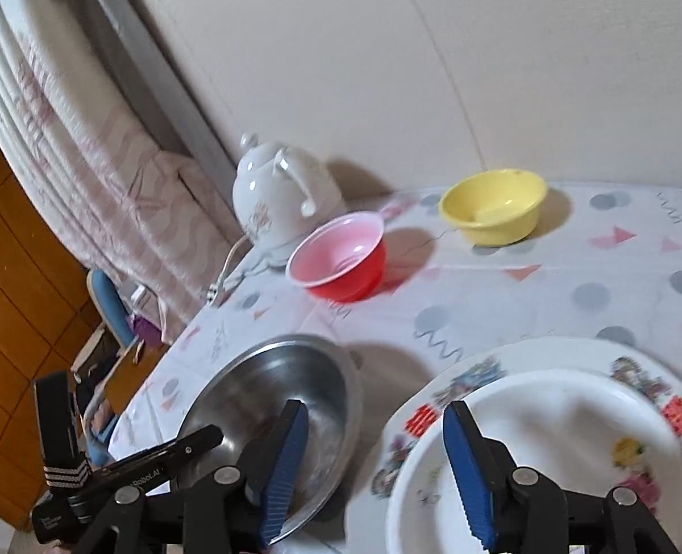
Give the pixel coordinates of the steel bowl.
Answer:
(286, 392)

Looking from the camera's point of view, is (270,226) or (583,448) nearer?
(583,448)

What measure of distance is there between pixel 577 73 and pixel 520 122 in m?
0.10

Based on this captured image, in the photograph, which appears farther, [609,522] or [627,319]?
[627,319]

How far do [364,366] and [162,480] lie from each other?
18.3 cm

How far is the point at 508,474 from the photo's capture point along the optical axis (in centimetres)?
6.9

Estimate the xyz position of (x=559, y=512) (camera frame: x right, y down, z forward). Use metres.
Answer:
(0.047, 0.050, 0.052)

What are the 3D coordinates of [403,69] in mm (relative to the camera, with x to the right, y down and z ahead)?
(71, -266, 382)

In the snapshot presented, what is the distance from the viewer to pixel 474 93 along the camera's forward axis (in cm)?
35.7

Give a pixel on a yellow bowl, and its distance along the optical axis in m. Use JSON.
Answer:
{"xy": [493, 207], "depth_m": 0.370}

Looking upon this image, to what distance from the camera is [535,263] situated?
278mm

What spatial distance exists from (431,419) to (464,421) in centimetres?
9.7

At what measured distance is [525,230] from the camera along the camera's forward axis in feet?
0.98

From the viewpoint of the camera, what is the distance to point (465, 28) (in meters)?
0.30

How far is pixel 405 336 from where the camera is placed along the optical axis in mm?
291

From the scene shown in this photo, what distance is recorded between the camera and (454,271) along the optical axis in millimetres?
324

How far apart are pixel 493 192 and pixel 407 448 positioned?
0.30 meters

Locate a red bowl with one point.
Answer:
(340, 258)

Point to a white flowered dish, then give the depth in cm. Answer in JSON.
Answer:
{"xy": [547, 460], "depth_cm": 14.5}

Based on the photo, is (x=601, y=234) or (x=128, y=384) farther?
(x=128, y=384)

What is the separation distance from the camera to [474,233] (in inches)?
12.50
